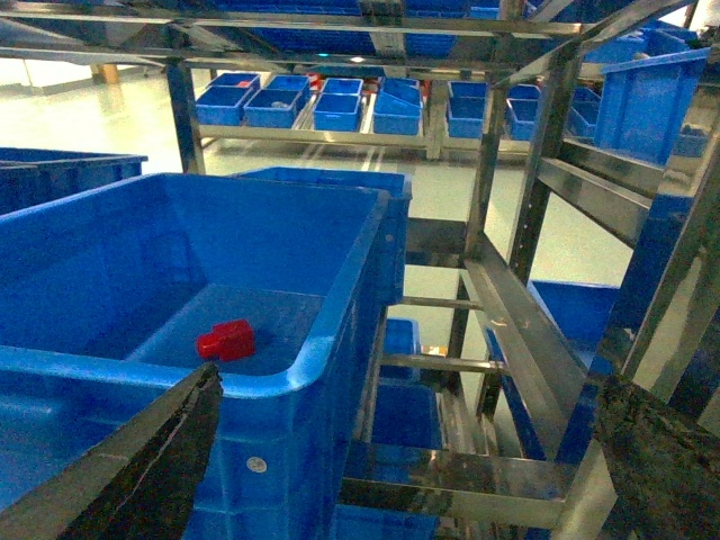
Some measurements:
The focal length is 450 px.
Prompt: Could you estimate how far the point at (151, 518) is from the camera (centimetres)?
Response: I'd say 7.6 cm.

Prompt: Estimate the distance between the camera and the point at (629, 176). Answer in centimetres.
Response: The depth is 65.5 cm.

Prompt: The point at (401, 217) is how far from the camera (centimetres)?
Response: Somewhere near 63.9 cm.

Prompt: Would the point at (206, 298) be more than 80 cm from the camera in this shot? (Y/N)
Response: N

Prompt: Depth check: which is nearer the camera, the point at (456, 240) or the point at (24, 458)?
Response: The point at (24, 458) is nearer the lens.

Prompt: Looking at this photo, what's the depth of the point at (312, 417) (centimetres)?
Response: Somewhere near 21.9 cm.

